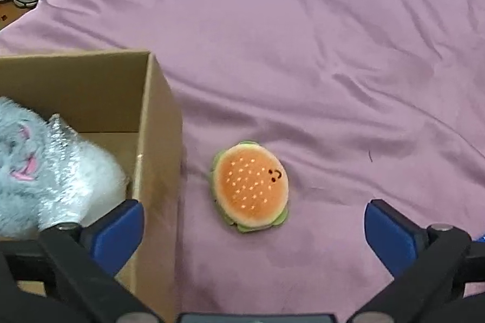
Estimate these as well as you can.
- the burger plush grasp width (centimetres): 5
- closer to camera (the pink bedsheet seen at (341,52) vs the grey furry toy): grey furry toy
- camera-nearest of the burger plush and the cardboard box: cardboard box
